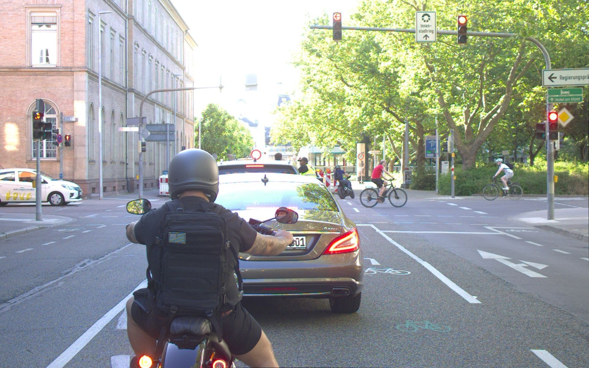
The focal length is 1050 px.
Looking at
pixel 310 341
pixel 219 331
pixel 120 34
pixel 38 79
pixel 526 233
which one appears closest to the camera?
pixel 219 331

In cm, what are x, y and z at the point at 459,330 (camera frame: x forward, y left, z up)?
(980, -156, -139)

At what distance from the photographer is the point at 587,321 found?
10.5 metres

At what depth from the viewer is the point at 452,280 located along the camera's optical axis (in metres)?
14.2

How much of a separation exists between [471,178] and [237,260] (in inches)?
2027

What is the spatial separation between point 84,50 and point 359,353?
4158 cm

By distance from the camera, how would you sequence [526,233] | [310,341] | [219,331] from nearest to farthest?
[219,331] < [310,341] < [526,233]

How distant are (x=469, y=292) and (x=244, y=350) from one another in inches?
317

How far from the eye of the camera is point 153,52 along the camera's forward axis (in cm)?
6626

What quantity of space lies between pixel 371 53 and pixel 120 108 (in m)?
20.9

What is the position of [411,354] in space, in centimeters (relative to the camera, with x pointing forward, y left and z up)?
(858, -97, -142)

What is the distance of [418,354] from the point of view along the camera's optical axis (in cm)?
856

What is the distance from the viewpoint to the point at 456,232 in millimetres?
24969

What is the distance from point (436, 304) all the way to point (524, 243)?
1096cm

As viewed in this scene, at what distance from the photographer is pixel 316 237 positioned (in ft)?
32.2

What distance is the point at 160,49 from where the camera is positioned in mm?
68803

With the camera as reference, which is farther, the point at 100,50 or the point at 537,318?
the point at 100,50

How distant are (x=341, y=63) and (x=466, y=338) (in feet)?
218

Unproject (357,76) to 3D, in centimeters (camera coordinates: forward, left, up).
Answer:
(7625, -471, 746)

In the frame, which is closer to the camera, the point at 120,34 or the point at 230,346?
the point at 230,346

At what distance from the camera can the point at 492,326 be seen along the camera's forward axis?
33.5ft

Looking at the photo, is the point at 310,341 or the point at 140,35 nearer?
the point at 310,341

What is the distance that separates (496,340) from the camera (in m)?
9.33
